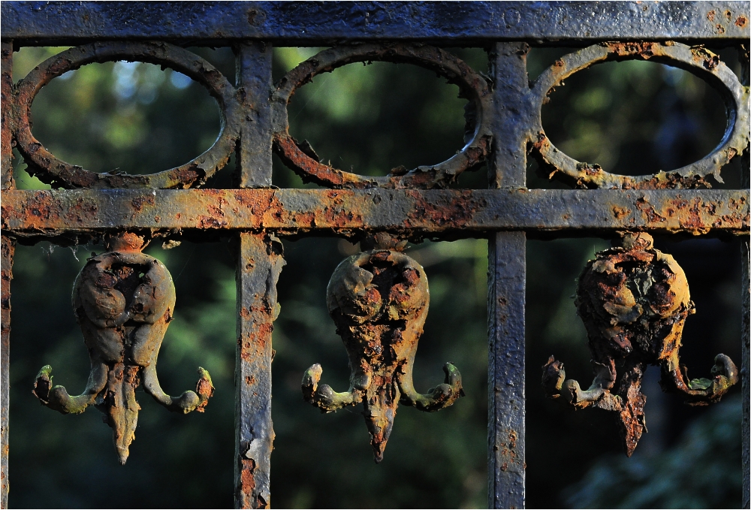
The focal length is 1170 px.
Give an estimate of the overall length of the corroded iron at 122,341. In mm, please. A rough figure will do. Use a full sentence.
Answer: The actual length of the corroded iron at 122,341 is close to 124 mm.
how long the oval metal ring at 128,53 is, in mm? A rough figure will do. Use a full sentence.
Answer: End to end, the oval metal ring at 128,53 spans about 122 mm.
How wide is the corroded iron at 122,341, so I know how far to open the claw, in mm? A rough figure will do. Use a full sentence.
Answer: The corroded iron at 122,341 is approximately 89 mm in width.
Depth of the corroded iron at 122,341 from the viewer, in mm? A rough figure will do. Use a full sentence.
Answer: The corroded iron at 122,341 has a depth from the camera of 642 mm.
